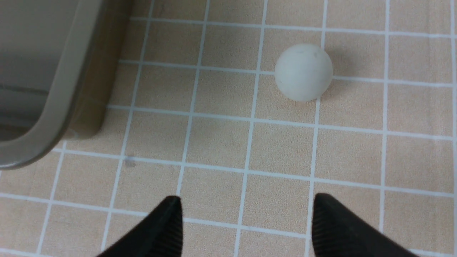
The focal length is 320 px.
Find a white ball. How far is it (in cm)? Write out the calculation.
Pixel: (304, 69)
Edges: (274, 72), (332, 72)
Apparent span = 332 − 274 = 58 px
Physical span ≈ 3.9 cm
Depth = focal length × physical span ÷ apparent span = 320 × 3.9 ÷ 58 = 21.5 cm
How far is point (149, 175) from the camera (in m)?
0.245
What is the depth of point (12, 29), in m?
0.283
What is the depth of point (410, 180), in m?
0.228
